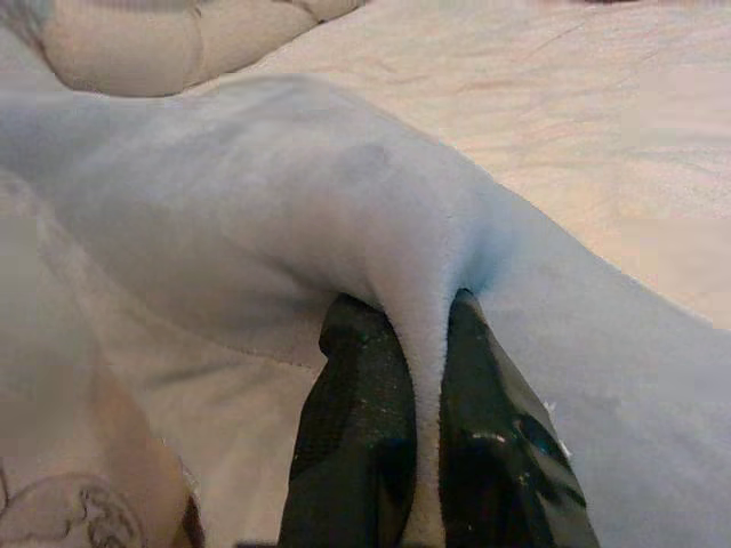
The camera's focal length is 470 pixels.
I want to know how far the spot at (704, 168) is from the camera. The camera is 418 mm from the spot at (704, 168).
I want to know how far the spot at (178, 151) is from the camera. The camera is 128 mm from the spot at (178, 151).
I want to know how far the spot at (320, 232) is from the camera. The camera is 88 mm from the spot at (320, 232).
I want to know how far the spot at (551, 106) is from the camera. The camera is 557 mm from the spot at (551, 106).
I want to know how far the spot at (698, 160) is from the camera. The camera is 427 mm from the spot at (698, 160).
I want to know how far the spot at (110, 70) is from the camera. The camera is 860 mm from the spot at (110, 70).
